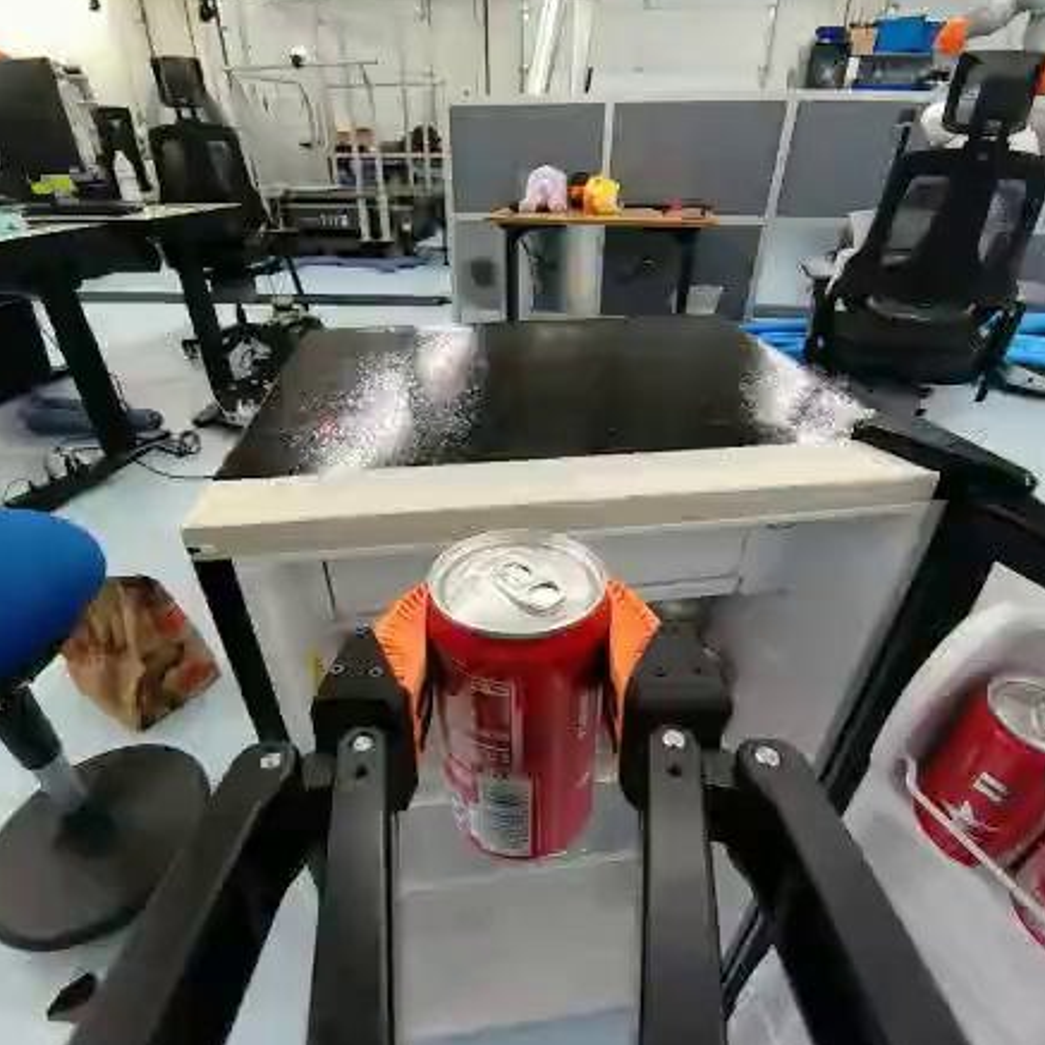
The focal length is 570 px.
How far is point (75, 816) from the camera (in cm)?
87.5
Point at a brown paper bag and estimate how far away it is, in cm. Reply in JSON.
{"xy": [137, 654], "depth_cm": 105.1}
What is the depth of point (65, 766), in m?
0.793
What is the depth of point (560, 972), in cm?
74.2
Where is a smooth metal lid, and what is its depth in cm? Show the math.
Position in the image: (520, 582)
Edges: (429, 584), (603, 584)
Apparent span = 603 - 429 = 174 px
Actual span ≈ 5.6 cm
Distance = focal length · actual span / apparent span = 570 · 5.6 / 174 = 18.3 cm
